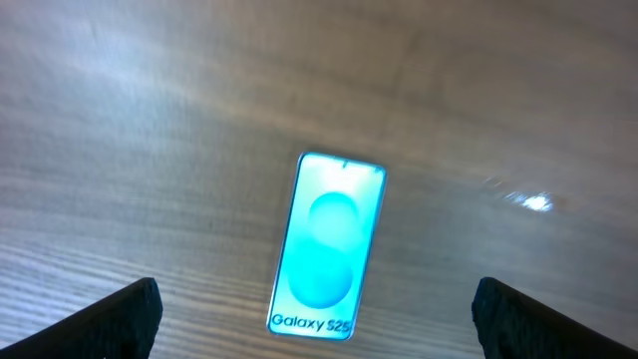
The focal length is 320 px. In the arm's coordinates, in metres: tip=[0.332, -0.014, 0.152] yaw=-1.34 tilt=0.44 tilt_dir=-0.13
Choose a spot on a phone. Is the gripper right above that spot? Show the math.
Phone: pixel (340, 183)
Spot straight below the gripper: (284, 211)
Offset right in the picture: about 0.045 m
Offset up in the picture: about 0.023 m
Picture right, in the arm's axes = (cos(yaw), sin(yaw)) = (cos(-1.34), sin(-1.34)) = (0.229, -0.973)
Picture up, in the arm's axes = (-sin(yaw), cos(yaw)) = (0.973, 0.229)
Move = offset right * picture right + offset up * picture up = 0.045 * (0.229, -0.973) + 0.023 * (0.973, 0.229) = (0.033, -0.039) m
Target = tip + move = (0.332, -0.014) + (0.033, -0.039) = (0.365, -0.053) m
Length of the move = sqrt(0.033^2 + (-0.039)^2) = 0.051 m
Lined up (within 0.02 m)? 0.051 >= 0.02, so no
